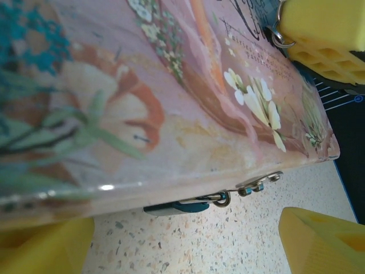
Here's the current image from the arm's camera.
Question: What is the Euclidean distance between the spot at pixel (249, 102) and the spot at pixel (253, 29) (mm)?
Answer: Roughly 48 mm

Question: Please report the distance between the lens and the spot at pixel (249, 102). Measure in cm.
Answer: Roughly 7.4 cm

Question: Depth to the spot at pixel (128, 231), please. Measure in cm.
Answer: Roughly 11.9 cm

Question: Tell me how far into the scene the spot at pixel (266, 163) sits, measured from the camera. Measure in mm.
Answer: Roughly 69 mm

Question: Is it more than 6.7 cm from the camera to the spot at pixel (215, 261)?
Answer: Yep

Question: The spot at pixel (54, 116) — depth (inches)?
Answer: Roughly 1.3 in

